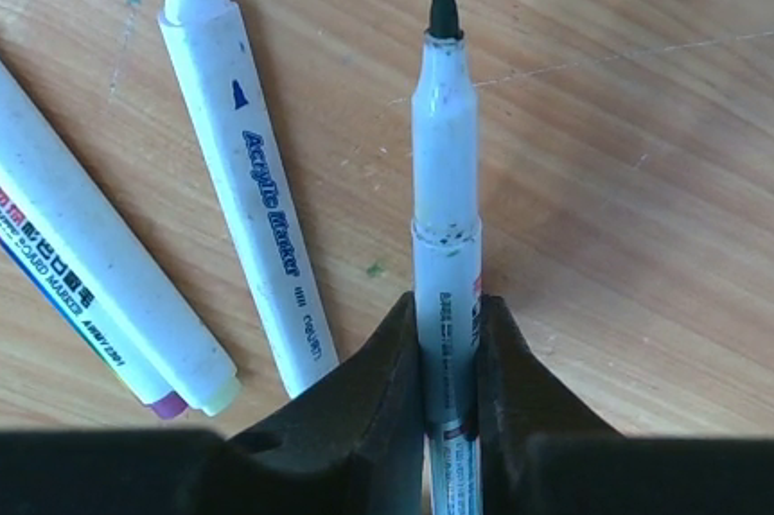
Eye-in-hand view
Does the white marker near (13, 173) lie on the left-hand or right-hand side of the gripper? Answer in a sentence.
Relative to the end effector, the white marker near (13, 173) falls on the left.
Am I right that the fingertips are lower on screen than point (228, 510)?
No.
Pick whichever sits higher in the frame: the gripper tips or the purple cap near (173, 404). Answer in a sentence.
In the frame, the gripper tips appear higher than the purple cap near (173, 404).
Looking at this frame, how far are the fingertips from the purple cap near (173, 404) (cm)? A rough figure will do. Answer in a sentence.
The distance separating the purple cap near (173, 404) from the fingertips is 7cm.
